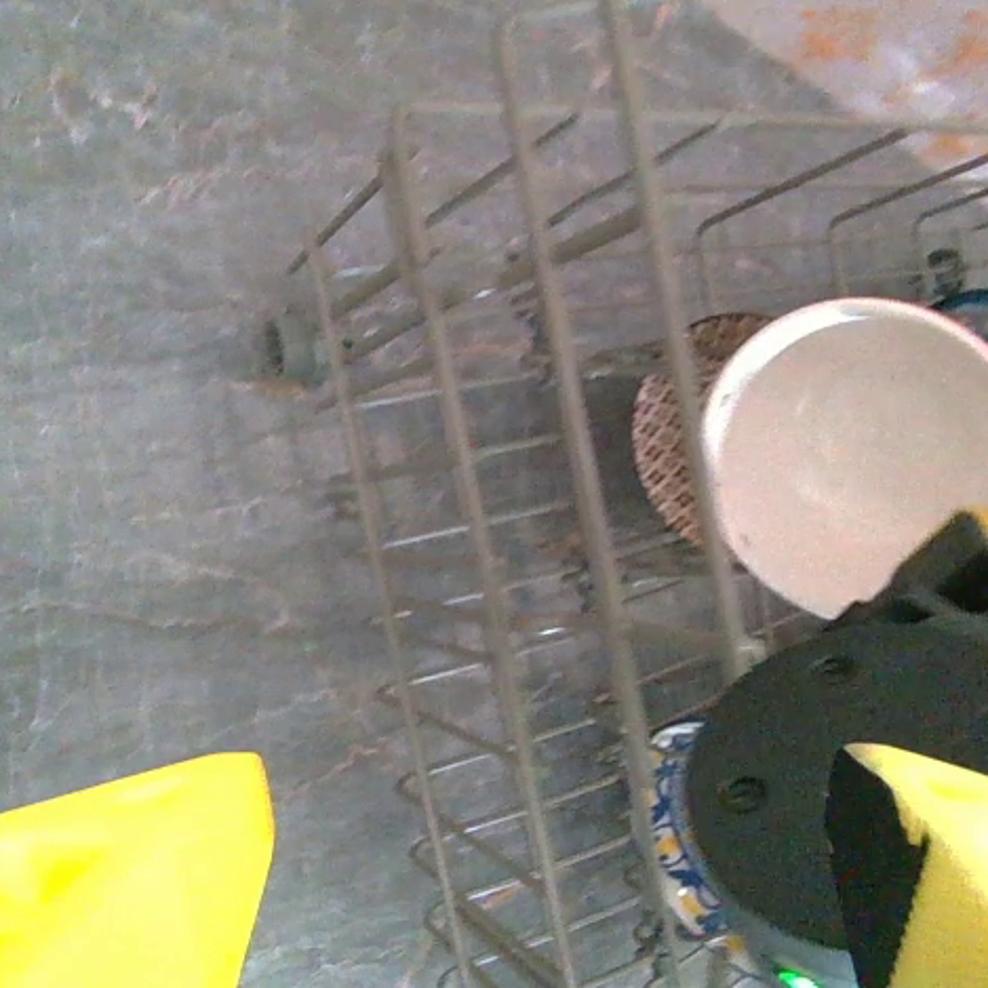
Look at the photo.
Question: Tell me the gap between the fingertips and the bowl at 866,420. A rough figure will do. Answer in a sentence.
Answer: The bowl at 866,420 is 26 centimeters away.

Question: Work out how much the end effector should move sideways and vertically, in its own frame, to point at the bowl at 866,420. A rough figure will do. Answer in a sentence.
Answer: The gripper should go 12 centimeters to the right and 4 centimeters down.

